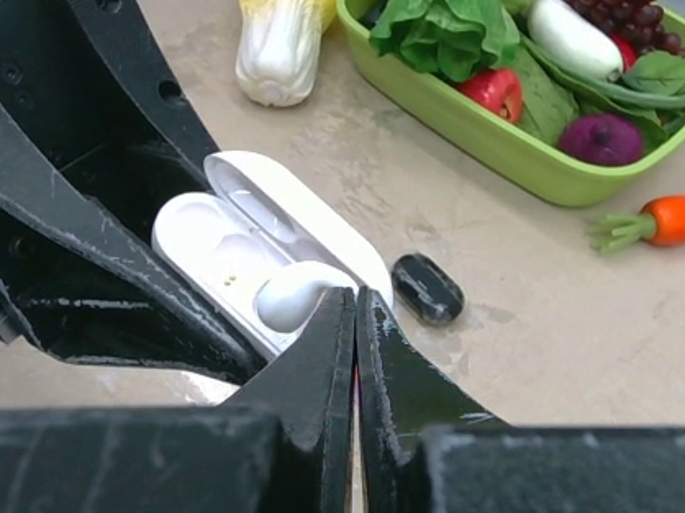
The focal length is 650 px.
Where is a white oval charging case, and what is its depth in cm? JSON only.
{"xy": [263, 222], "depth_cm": 17.8}
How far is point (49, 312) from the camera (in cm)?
19.4
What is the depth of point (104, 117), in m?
0.206
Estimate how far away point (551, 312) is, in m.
0.532
